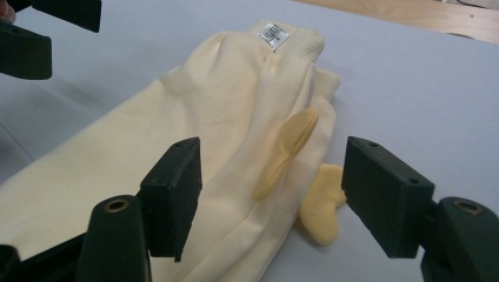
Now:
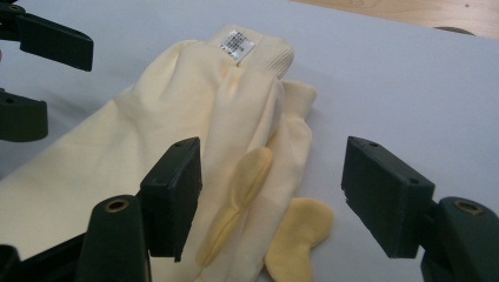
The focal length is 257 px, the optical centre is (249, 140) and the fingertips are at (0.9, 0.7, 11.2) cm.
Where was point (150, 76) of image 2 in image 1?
[196, 58]
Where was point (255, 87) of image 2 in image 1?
[294, 67]
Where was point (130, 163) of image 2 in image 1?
[178, 131]
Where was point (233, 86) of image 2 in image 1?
[273, 67]
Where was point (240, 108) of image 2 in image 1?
[282, 83]
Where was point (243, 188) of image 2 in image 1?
[292, 138]
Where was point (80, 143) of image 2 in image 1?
[131, 114]
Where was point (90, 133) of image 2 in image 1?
[139, 106]
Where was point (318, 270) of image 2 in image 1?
[341, 228]
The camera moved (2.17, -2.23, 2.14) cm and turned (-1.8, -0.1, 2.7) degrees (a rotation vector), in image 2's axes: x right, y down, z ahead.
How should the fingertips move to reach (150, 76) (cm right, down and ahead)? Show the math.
Same point in image 1: (196, 58)
Lens distortion: small
Without the rotation = (196, 58) rotated by (1.8, 0.1, -2.7) degrees = (192, 52)
Shift in x = 192 − 150 = 42 px
Pixels from centre = 192 − 249 = -57 px
Depth = (focal length × move right − pixels from centre × move ahead) / shift = (257 × 2.17 − (-57) × 2.14) / 42 = (557.69 − (-121.98)) / 42 = 679.67 / 42 = 16.2 cm
Right of the camera = (x − centre x) × depth / focal length = (150 − 249) × 16.2 / 257 = -6.2 cm
Down from the camera = (y − centre y) × depth / focal length = (76 − 140) × 16.2 / 257 = -4.0 cm
From the fingertips = (right, down, depth) − fingertips = (-6.2, -4.0, 16.2) − (0.9, 0.7, 11.2) = (-7.1, -4.7, 5.0) cm
Between the fingers? no
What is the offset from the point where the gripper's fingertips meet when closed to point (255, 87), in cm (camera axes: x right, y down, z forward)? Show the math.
Same point in image 1: (294, 67)
Lens distortion: small
Without the rotation = (294, 67) rotated by (1.8, 0.1, -2.7) degrees = (291, 56)
Shift in x = 291 − 255 = 36 px
Pixels from centre = 291 − 249 = 42 px
Depth = (focal length × move right − pixels from centre × move ahead) / shift = (257 × 2.17 − 42 × 2.14) / 36 = (557.69 − 89.88) / 36 = 467.81 / 36 = 13.0 cm
Right of the camera = (x − centre x) × depth / focal length = (255 − 249) × 13.0 / 257 = 0.3 cm
Down from the camera = (y − centre y) × depth / focal length = (87 − 140) × 13.0 / 257 = -2.7 cm
From the fingertips = (right, down, depth) − fingertips = (0.3, -2.7, 13.0) − (0.9, 0.7, 11.2) = (-0.6, -3.4, 1.8) cm
Between the fingers? no
